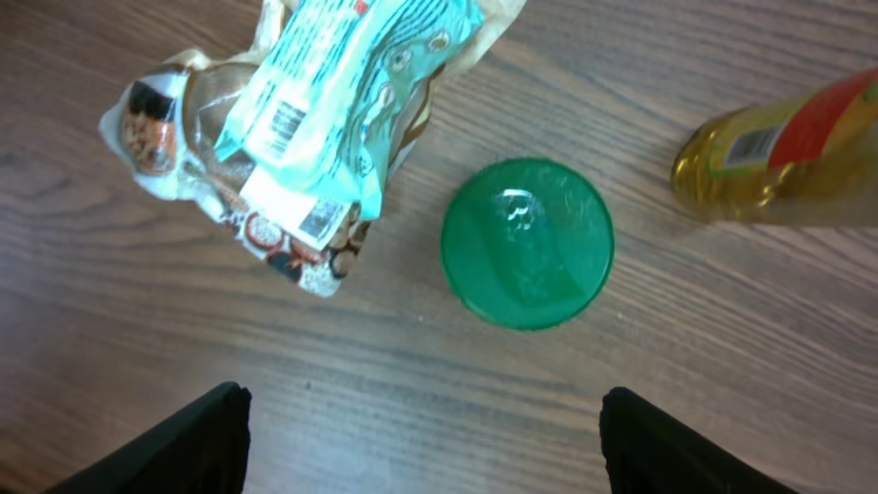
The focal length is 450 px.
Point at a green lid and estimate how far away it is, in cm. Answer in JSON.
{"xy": [528, 225], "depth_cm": 16.3}
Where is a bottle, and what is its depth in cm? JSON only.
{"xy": [775, 165], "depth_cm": 16.1}
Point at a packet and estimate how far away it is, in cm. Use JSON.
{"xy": [297, 221], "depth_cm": 22.4}
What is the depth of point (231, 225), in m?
0.22
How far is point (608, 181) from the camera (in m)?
0.24
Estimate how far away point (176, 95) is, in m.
0.20
